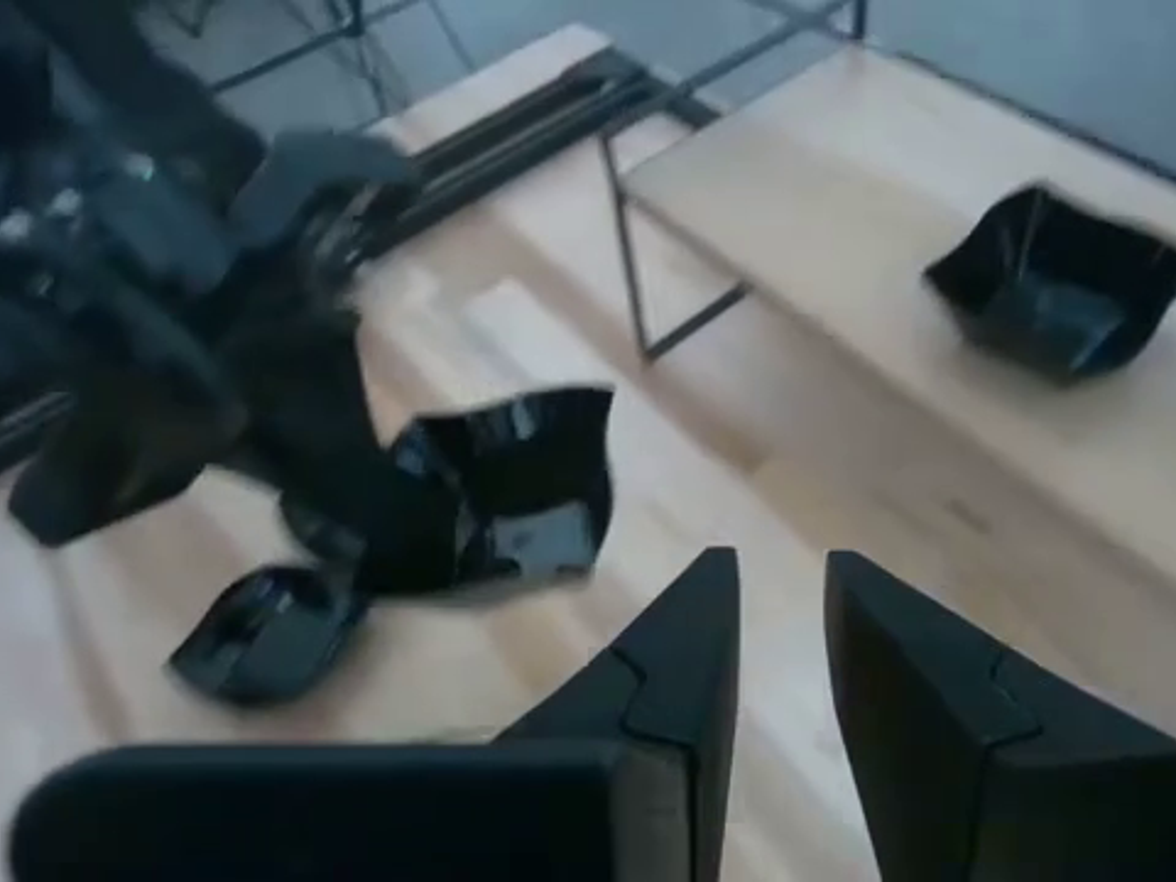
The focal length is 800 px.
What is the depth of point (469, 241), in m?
0.66
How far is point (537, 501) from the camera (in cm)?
28.4
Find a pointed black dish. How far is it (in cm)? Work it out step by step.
Position in the image: (1057, 282)
Endpoints: (965, 237), (1151, 330)
Size in pixels = sqrt((1151 - 965)^2 + (330 - 237)^2) = 208 px
Actual size ≈ 8.5 cm
Distance = focal length * actual size / size in pixels = 800 * 8.5 / 208 = 32.7 cm
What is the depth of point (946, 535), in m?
0.46
